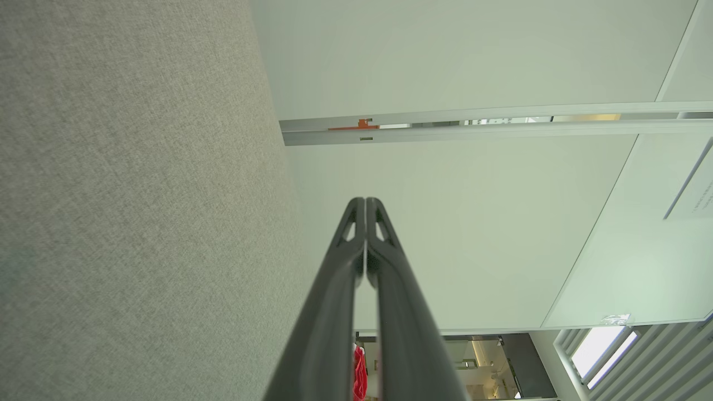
depth of pixel (215, 301) = 23.0 cm
pixel (571, 232) → pixel (490, 95) length = 58.3 cm
measured depth of pixel (263, 354) = 31.4 cm
pixel (332, 40) depth = 62.2 cm
pixel (571, 232) depth estimate = 89.7 cm
